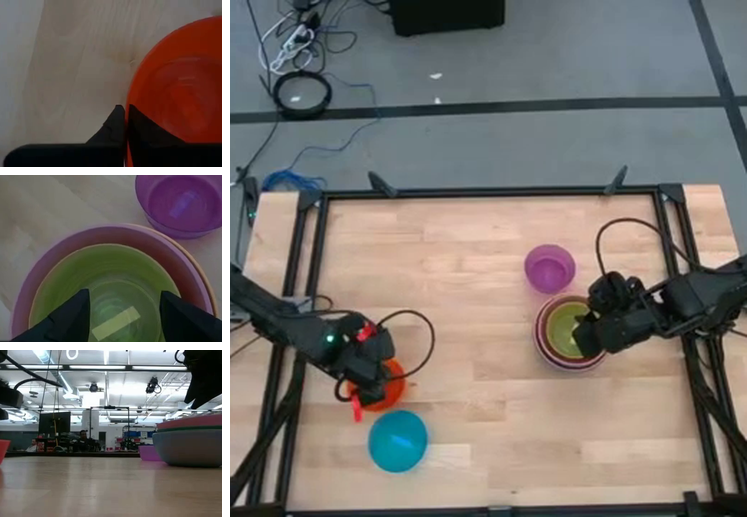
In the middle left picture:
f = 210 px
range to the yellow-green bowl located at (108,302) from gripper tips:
0.082 meters.
